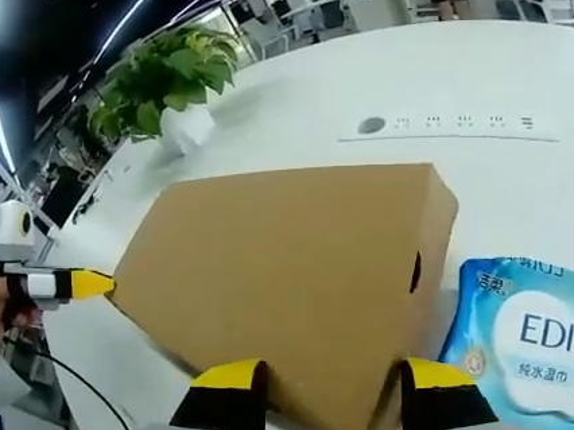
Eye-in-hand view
What's the camera's distance to the surface at x=315, y=197? Round it. Write numbers in words.
Seven inches.

With the surface at x=200, y=297 as zero, what's the depth of the surface at x=267, y=132? Round it. Write numbers in words.
Thirteen inches.

Camera-to-surface at x=522, y=170 range? Round it. Write numbers in words.
Eight inches.

I want to know how far the surface at x=222, y=190 is from the camera. Round it. Write numbers in words.
Nine inches.

Check whether the surface at x=305, y=59 lies at a greater depth than the surface at x=352, y=126.
Yes.

how far is the surface at x=222, y=190 from the surface at x=522, y=170 in real life
Round it. Write numbers in words.
Eleven inches.

